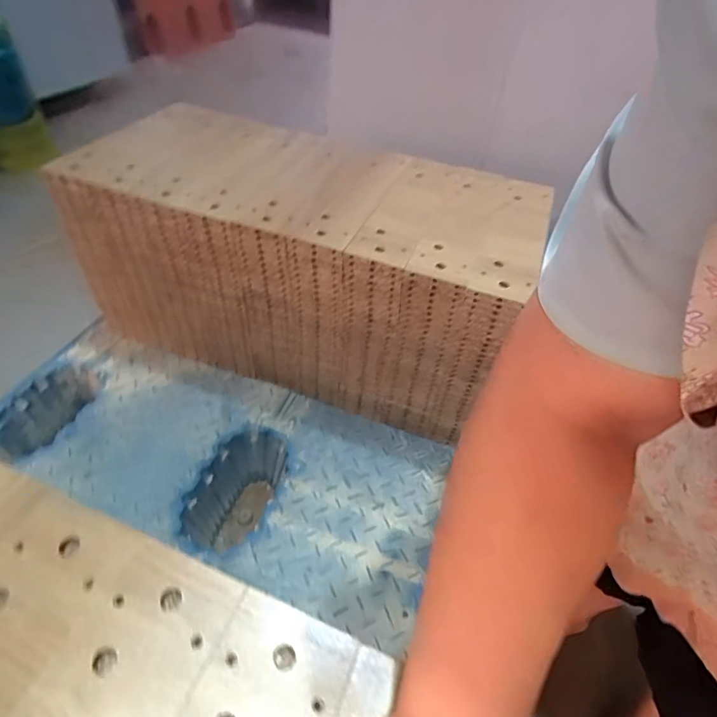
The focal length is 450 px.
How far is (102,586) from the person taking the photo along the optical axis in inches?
12.86

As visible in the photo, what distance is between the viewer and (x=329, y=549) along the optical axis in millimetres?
711

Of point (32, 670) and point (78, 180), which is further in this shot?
point (78, 180)

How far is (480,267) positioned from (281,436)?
46.7 centimetres

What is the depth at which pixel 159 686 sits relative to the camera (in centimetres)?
29.3

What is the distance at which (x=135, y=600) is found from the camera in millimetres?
323

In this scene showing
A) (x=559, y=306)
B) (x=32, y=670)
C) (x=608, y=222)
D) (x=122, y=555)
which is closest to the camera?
(x=608, y=222)

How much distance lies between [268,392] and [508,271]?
50.9 centimetres

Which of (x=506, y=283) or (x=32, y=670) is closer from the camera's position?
(x=32, y=670)

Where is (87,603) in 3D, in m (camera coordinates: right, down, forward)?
(-0.190, 0.171, 0.318)

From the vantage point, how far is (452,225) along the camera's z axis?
72.7 centimetres

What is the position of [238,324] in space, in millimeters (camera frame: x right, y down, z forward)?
(-218, -61, 821)

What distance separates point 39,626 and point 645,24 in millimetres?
1956

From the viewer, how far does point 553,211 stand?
0.786 meters

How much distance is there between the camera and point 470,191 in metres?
0.793

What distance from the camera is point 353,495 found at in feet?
2.546

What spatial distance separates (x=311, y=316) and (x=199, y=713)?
0.546 meters

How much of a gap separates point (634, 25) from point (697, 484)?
162.0cm

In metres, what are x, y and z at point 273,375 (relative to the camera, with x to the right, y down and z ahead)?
(-0.169, 0.034, 0.904)

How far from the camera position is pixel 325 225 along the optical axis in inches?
26.90

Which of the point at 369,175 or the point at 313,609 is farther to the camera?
the point at 369,175

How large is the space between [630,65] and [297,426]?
1560 millimetres

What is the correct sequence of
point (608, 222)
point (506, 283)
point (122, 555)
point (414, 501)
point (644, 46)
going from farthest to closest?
point (644, 46) → point (414, 501) → point (506, 283) → point (122, 555) → point (608, 222)
